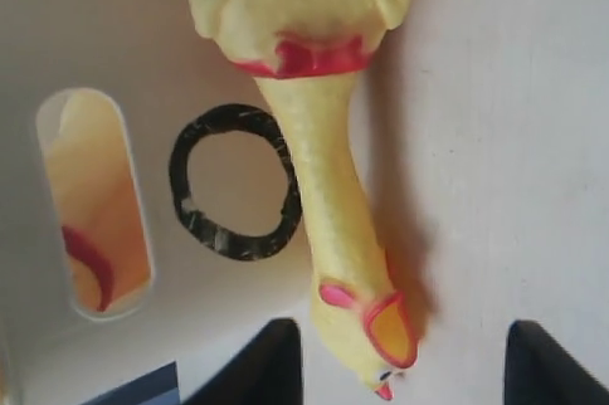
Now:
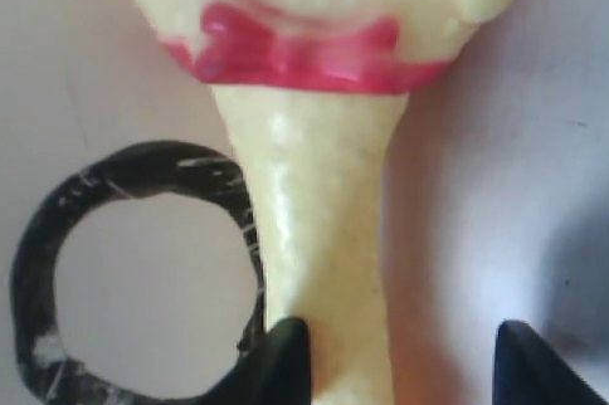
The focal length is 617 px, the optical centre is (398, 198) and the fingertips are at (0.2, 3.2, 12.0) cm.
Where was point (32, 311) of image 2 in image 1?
[178, 187]
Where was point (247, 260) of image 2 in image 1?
[280, 165]
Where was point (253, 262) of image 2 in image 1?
[284, 166]
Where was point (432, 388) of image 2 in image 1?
[390, 232]
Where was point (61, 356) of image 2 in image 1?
[193, 209]
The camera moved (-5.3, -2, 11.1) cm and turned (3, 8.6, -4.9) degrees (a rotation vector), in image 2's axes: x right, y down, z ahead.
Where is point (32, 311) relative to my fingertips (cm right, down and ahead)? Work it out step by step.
Same point in image 1: (178, 187)
Lens distortion: small
With the camera's turn undone = (178, 187) rotated by (-3, -8.6, 4.9) degrees = (68, 196)
Parallax in y = 196 - 311 = -115 px
Pixels from centre = 196 - 198 = -2 px
Depth = (focal length * move down - pixels from centre * move ahead) / parallax = (617 * (-2) - (-2) * 11.1) / (-115) = (-1234 - (-22.2)) / (-115) = -1211.8 / (-115) = 10.5 cm
Right of the camera = (x - centre x) * depth / focal length = (32 - 398) * 10.5 / 617 = -6.2 cm
Down from the camera = (y - centre y) * depth / focal length = (311 - 198) * 10.5 / 617 = 1.9 cm
Offset = (right, down, depth) - fingertips = (-6.2, 1.9, 10.5) - (0.2, 3.2, 12.0) = (-6.4, -1.3, -1.5) cm
Between the fingers? no
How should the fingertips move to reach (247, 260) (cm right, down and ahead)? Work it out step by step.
Same point in image 1: (280, 165)
Lens distortion: small
With the camera's turn undone = (280, 165) rotated by (-3, -8.6, 4.9) degrees = (183, 182)
Parallax in y = 182 - 260 = -78 px
Pixels from centre = 182 - 198 = -16 px
Depth = (focal length * move down - pixels from centre * move ahead) / parallax = (617 * (-2) - (-16) * 11.1) / (-78) = (-1234 - (-177.6)) / (-78) = -1056.4 / (-78) = 13.5 cm
Right of the camera = (x - centre x) * depth / focal length = (247 - 398) * 13.5 / 617 = -3.3 cm
Down from the camera = (y - centre y) * depth / focal length = (260 - 198) * 13.5 / 617 = 1.4 cm
Offset = (right, down, depth) - fingertips = (-3.3, 1.4, 13.5) - (0.2, 3.2, 12.0) = (-3.5, -1.8, 1.5) cm
Between the fingers? no
